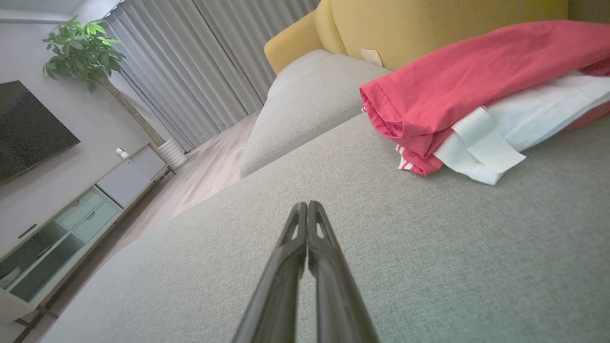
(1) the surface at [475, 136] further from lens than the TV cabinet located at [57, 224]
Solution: No.
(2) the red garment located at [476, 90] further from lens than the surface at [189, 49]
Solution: No.
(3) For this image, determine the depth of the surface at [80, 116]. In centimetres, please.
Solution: Approx. 255.6 centimetres.
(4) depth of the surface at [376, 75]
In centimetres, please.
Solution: Approx. 66.5 centimetres.
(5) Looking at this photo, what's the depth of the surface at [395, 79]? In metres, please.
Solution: Approx. 0.250 metres.
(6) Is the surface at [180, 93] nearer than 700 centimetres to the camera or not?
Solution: Yes.
